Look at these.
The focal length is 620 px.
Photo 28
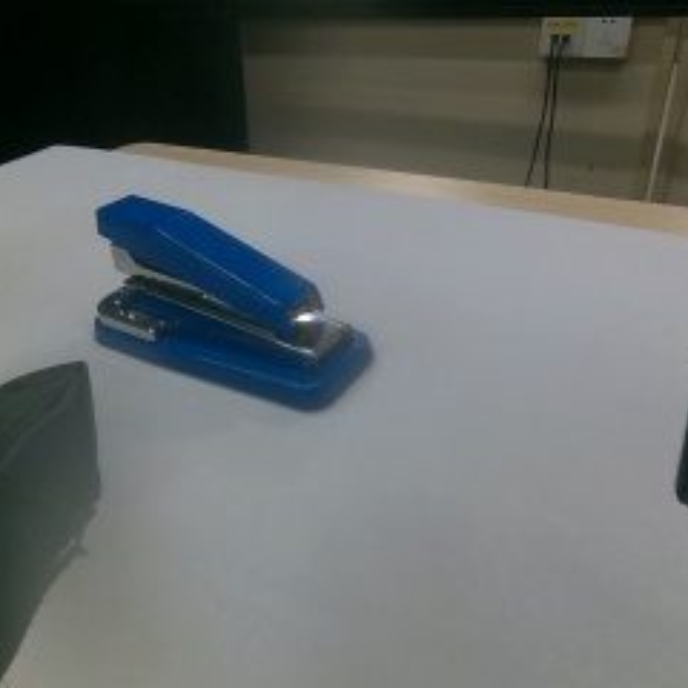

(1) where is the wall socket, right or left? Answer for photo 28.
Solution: Right
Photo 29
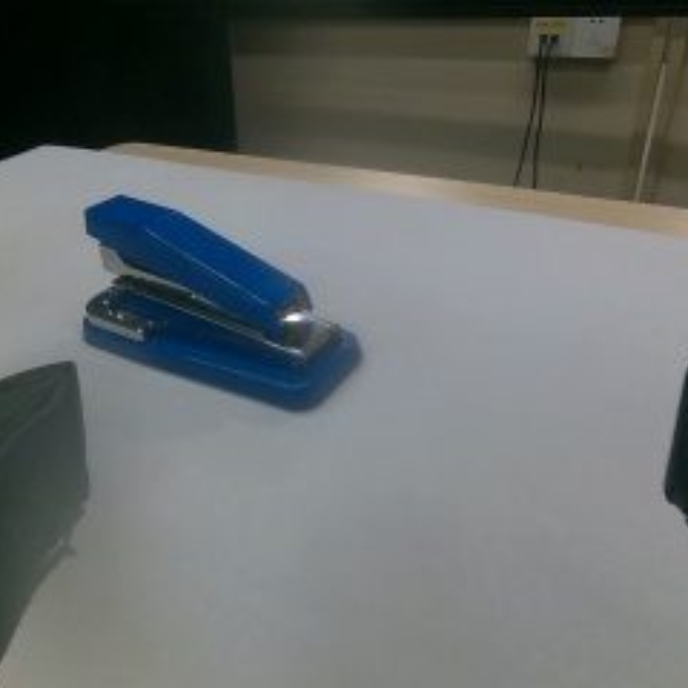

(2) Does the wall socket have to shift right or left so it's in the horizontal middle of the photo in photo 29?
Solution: Left
